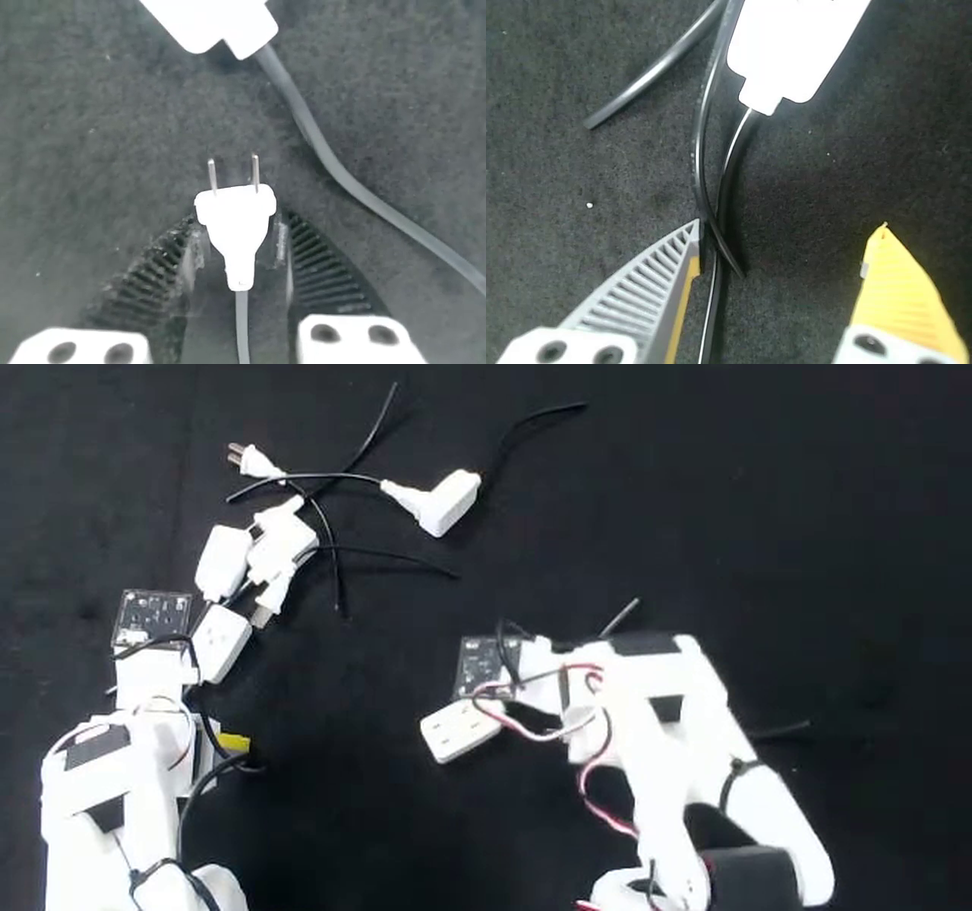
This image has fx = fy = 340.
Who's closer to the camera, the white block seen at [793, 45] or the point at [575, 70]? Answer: The white block seen at [793, 45].
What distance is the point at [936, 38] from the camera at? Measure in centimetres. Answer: 10.6 centimeters.
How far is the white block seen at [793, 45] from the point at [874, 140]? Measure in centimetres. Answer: 4.3 centimeters.
